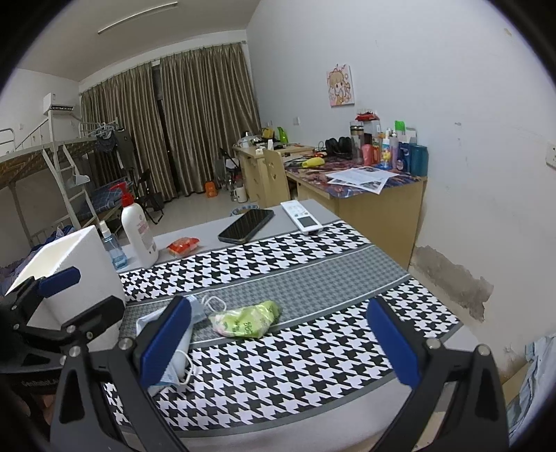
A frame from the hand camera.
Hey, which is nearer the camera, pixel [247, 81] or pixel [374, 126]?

Pixel [374, 126]

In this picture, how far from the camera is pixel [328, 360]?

21.2 centimetres

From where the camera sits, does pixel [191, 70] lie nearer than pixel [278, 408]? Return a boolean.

False

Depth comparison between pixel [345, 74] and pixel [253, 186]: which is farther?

Pixel [253, 186]

